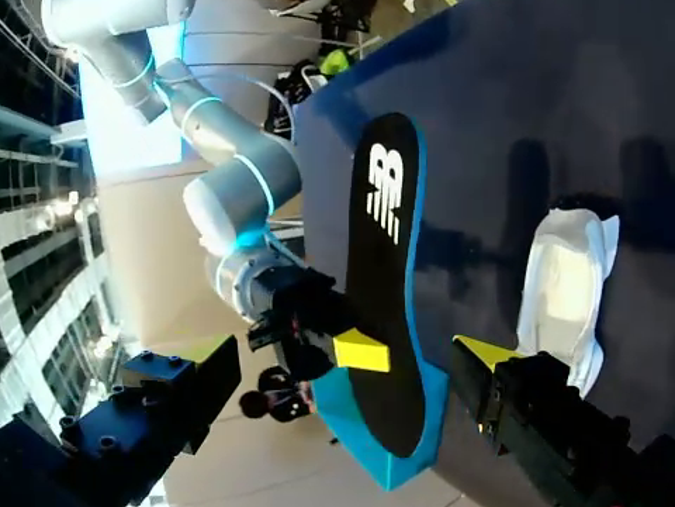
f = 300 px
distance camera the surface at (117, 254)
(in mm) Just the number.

1878

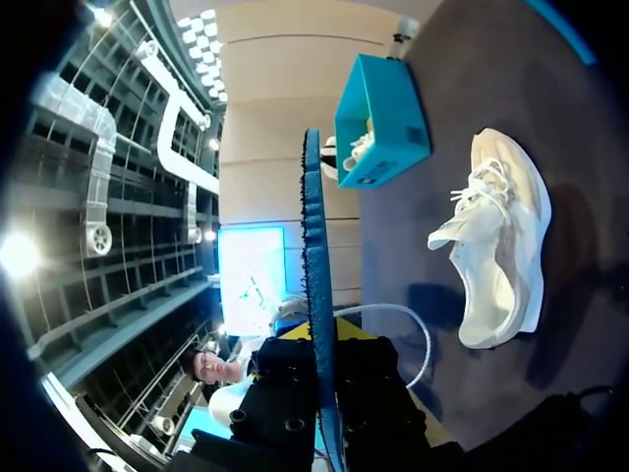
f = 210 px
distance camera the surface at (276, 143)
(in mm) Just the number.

1945

